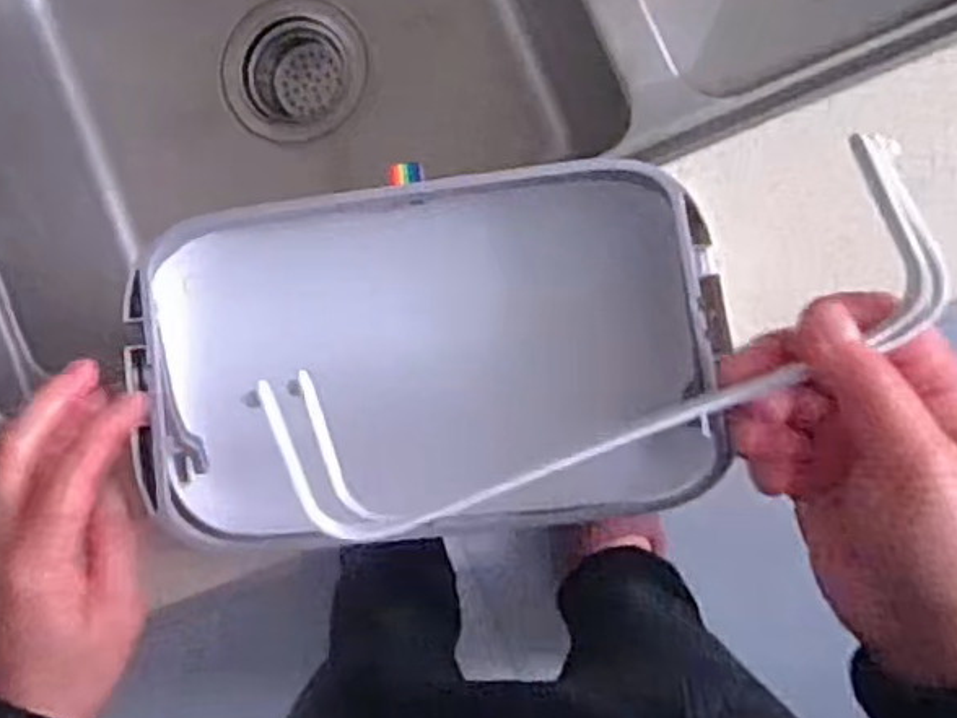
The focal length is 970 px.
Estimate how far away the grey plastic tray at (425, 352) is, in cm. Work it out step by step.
Endpoints: (127, 387), (704, 321)
Physical span ≈ 26.1 cm
Span in the image = sqrt((704 - 127)^2 + (387 - 321)^2) = 581 px
Depth = focal length * physical span / span in the image = 970 * 26.1 / 581 = 43.6 cm
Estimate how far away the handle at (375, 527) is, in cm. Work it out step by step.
Endpoints: (291, 485), (925, 220)
Physical span ≈ 24.7 cm
Span in the image = sqrt((925 - 291)^2 + (485 - 220)^2) = 687 px
Depth = focal length * physical span / span in the image = 970 * 24.7 / 687 = 34.9 cm
